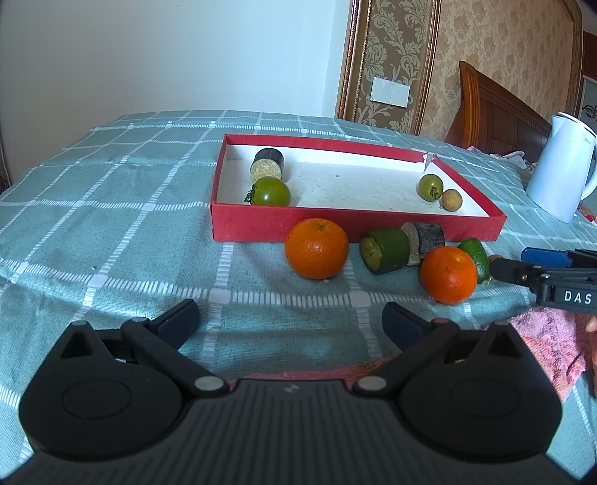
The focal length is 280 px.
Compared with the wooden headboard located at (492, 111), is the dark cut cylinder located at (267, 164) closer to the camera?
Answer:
Yes.
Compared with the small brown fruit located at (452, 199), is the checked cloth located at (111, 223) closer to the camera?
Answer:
Yes.
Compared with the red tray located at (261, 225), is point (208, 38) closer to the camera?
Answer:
No.
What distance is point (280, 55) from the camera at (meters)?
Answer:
0.769
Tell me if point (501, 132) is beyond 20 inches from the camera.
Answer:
Yes.
